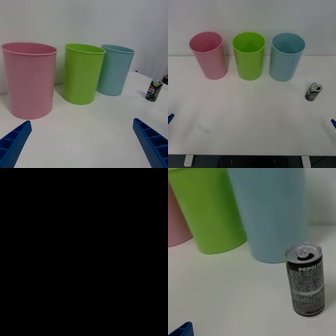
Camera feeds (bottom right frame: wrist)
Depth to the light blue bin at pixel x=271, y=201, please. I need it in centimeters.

Maybe 39.6 centimeters.

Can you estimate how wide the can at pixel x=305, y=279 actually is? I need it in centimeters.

I'd put it at 4.9 centimeters.

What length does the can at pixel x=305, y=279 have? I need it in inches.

Roughly 4.3 inches.

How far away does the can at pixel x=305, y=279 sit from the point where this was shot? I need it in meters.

0.284 meters from the camera.

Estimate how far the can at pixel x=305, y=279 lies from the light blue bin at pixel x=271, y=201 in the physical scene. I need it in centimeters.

I get 18.5 centimeters.

